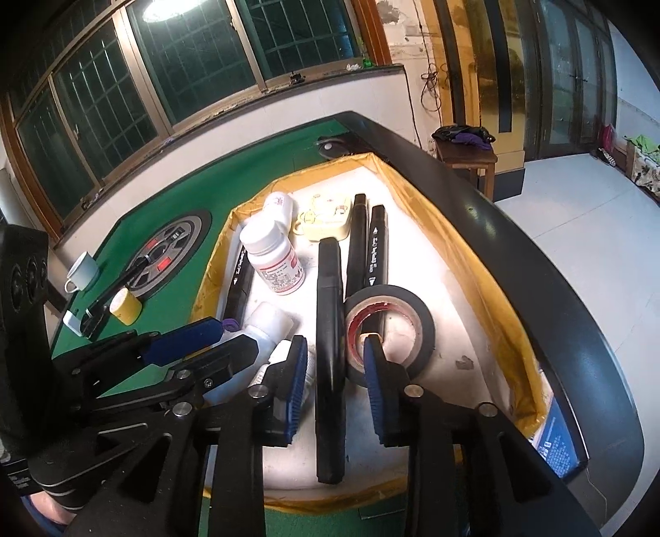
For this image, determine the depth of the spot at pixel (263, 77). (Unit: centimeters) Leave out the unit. 101.4
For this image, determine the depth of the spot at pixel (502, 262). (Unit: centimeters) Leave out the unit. 18.0
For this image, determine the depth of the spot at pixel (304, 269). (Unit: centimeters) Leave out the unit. 22.8
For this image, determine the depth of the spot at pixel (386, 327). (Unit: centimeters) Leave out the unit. 16.3
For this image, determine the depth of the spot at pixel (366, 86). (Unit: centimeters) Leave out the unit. 107.6
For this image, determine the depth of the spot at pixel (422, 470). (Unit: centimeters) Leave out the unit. 4.6
